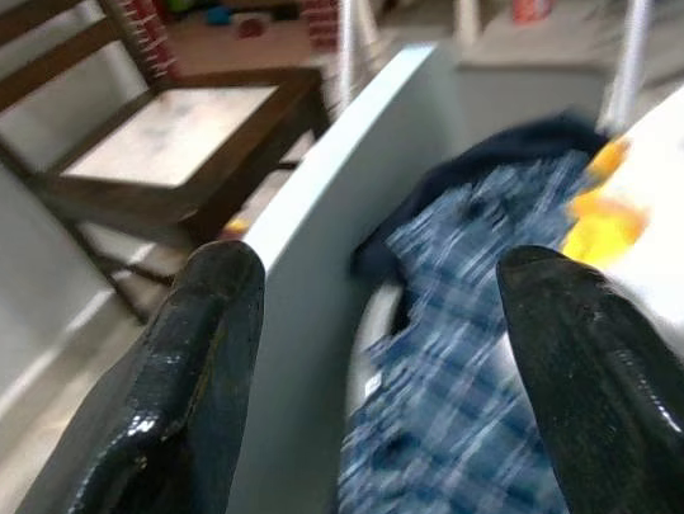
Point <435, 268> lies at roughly 26 cm from the camera.
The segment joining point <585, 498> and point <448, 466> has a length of 13 cm.
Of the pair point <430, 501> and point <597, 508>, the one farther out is point <430, 501>.
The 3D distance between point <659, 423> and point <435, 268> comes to 20 cm.
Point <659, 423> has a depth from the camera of 6 cm.
